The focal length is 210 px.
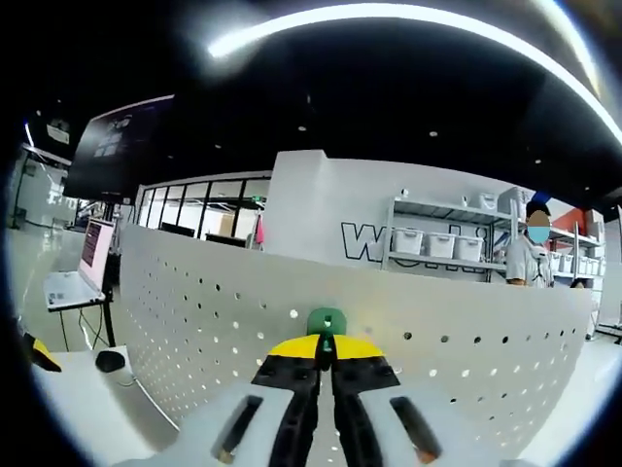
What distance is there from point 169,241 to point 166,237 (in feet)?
0.033

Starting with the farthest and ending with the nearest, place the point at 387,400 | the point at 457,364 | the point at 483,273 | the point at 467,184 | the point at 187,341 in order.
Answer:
the point at 467,184 > the point at 483,273 > the point at 187,341 > the point at 457,364 > the point at 387,400

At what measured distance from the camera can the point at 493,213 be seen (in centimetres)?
176.7

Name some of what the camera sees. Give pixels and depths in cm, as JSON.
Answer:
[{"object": "green hook", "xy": [326, 321], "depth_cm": 12.3}]

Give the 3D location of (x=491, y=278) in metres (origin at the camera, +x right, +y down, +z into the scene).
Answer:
(2.113, 0.504, 1.902)

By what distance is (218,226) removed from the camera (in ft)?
12.989

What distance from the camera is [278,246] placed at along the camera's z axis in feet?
8.834

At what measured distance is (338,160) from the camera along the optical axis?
9.449ft

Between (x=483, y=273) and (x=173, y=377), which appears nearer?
(x=173, y=377)

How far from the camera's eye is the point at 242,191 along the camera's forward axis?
3.820 m

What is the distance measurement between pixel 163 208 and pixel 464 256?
22.072 feet

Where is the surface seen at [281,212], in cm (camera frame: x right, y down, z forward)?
(-56.0, -35.2, 275.3)

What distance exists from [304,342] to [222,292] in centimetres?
9.9

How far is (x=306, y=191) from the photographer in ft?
8.911

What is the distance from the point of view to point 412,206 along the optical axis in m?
2.113

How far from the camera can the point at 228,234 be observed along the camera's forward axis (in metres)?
3.820

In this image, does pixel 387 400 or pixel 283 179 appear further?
pixel 283 179

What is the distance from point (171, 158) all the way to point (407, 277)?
16.078 feet
